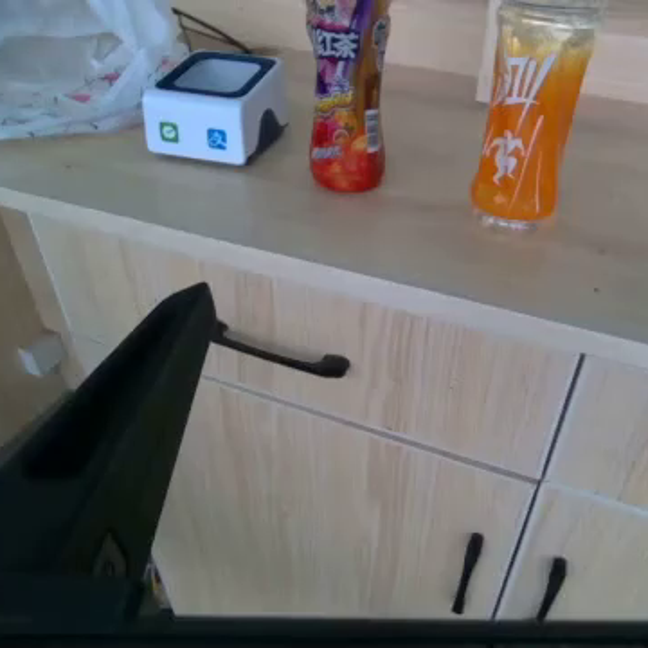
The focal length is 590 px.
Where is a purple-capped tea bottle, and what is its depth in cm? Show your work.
Location: (344, 94)
Edge pixels: (315, 97), (380, 97)
Span in pixels = 380 - 315 = 65 px
True span ≈ 5.0 cm
Depth = focal length * true span / span in pixels = 590 * 5.0 / 65 = 45.4 cm
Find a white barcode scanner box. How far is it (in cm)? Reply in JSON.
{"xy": [211, 107], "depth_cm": 50.2}
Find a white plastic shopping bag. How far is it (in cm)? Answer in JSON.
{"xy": [4, 72], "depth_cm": 68.9}
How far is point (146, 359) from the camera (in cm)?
9.4
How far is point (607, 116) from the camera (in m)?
0.684
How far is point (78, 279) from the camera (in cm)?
51.6
